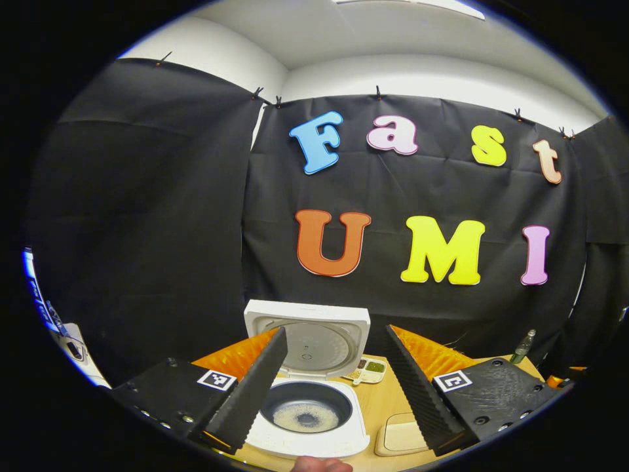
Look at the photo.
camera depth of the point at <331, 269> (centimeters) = 84
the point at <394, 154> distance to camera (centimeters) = 77
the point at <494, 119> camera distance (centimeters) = 56
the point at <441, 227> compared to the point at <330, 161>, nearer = point at <441, 227>
